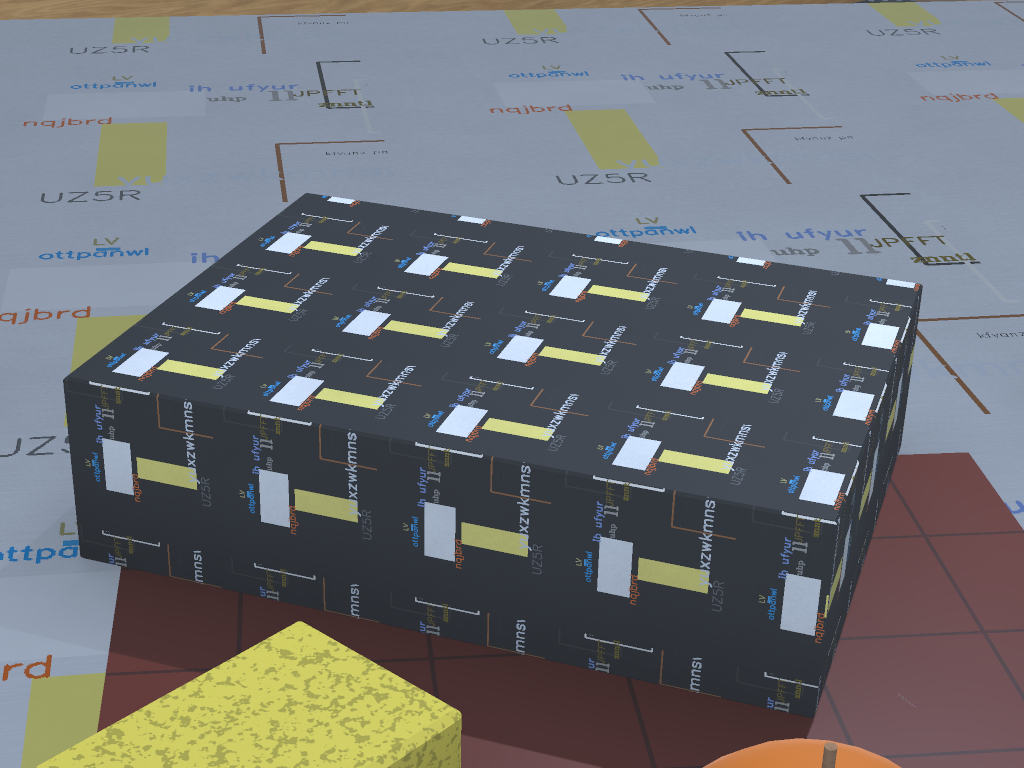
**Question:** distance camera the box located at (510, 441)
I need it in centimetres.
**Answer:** The scene depth at the box located at (510, 441) is 49.0 centimeters.

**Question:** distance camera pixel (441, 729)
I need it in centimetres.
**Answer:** The scene depth at pixel (441, 729) is 42.1 centimeters.

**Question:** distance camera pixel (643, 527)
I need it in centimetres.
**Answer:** The scene depth at pixel (643, 527) is 47.5 centimeters.

